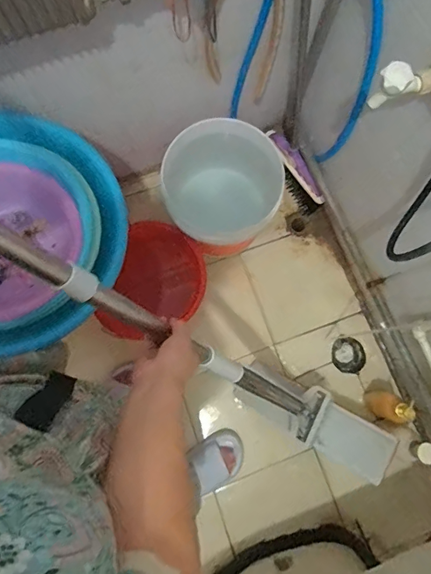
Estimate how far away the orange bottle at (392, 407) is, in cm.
110.3
